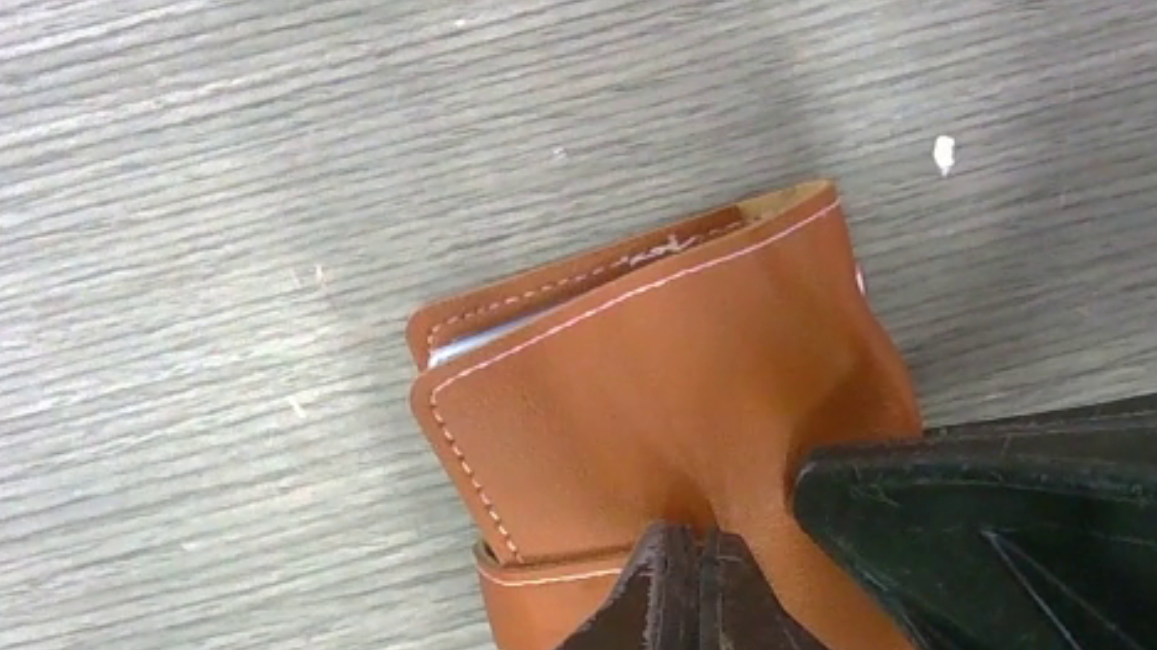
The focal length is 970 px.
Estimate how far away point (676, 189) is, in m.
0.155
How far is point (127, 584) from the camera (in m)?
0.168
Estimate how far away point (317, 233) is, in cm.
15.3
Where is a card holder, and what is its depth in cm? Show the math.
Pixel: (666, 374)
Opposite edges: (479, 558), (920, 413)
Size in the image = √((920 - 479)² + (558 - 413)²) = 464 px
Real size ≈ 7.4 cm
Depth = focal length × real size / size in the image = 970 × 7.4 / 464 = 15.5 cm
